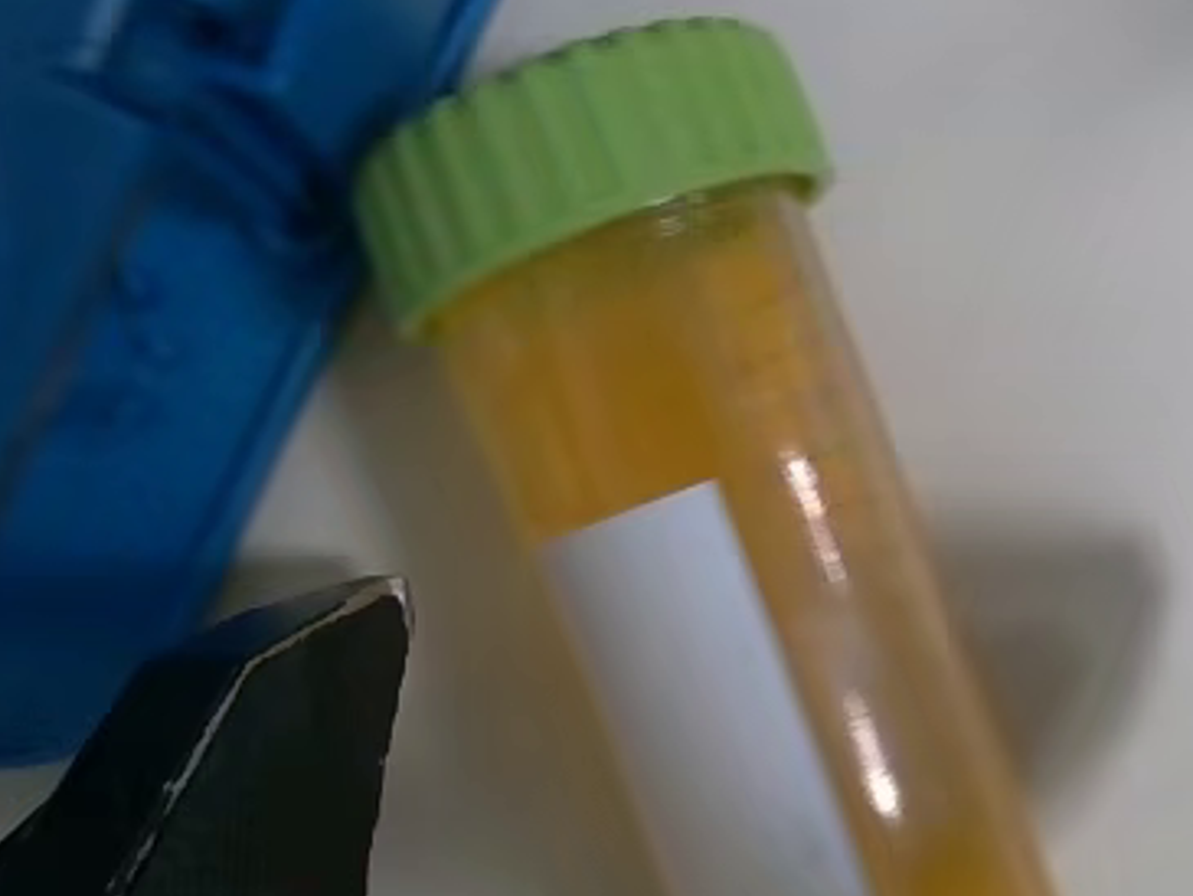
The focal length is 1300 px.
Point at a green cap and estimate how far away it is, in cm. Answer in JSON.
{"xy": [619, 125], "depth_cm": 8.8}
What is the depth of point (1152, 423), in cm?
11.6
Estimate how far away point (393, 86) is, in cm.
10.2
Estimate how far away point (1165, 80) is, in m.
0.12
